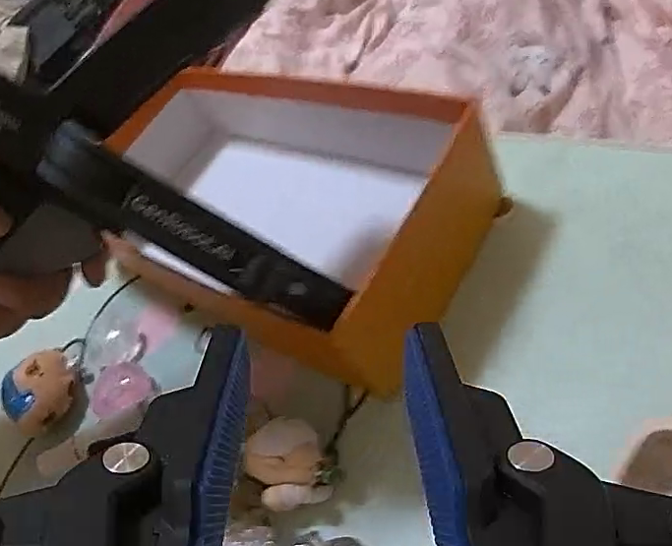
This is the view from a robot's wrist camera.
I want to know how far the surface at (1, 320) is from the camera. In cm, please.
21.4cm
State how much farther from the camera the surface at (335, 534) is than the surface at (217, 468). In cm, please.
16.0cm
What's the distance from my viewpoint to the surface at (584, 294)? In cm, please.
25.9cm
How far does the surface at (48, 304) lie from the point of view of this shot? In cm, please.
22.2cm
Could you estimate how far the surface at (239, 290) is from the camera? In cm, please.
19.8cm
In this picture, how far from the camera is the surface at (410, 81)? In cm, please.
55.9cm
